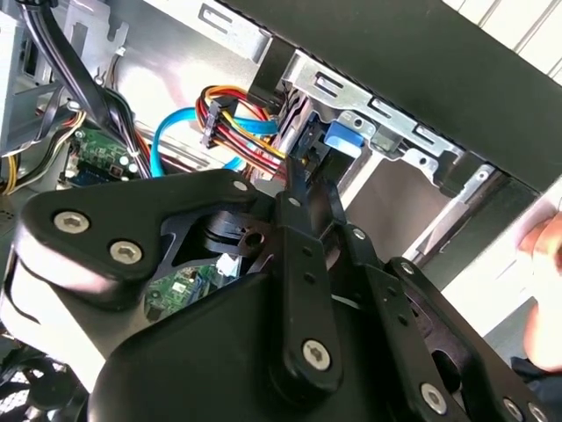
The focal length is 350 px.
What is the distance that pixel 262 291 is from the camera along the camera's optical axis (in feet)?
0.272

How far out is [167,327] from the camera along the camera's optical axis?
65 millimetres

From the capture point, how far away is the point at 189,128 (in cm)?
31.4

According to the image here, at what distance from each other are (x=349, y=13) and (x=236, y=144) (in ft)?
0.229

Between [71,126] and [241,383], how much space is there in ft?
0.953

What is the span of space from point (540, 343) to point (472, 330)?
1.364 ft

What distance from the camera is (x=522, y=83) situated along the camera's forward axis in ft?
0.417

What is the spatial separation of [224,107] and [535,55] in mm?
276

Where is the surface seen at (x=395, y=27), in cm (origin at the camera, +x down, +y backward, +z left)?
(-6.3, -11.9, -4.0)

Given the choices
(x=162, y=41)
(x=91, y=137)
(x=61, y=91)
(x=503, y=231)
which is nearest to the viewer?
(x=503, y=231)

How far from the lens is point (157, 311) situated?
1.332 ft

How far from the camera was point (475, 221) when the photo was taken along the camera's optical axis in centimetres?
15.5

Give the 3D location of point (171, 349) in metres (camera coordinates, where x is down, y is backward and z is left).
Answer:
(0.025, -0.061, 0.019)

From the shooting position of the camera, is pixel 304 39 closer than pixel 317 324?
No

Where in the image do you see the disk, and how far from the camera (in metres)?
(340,141), 0.150 metres

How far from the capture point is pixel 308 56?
127 millimetres

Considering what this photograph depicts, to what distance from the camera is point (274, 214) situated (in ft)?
0.374

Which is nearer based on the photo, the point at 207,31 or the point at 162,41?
the point at 207,31
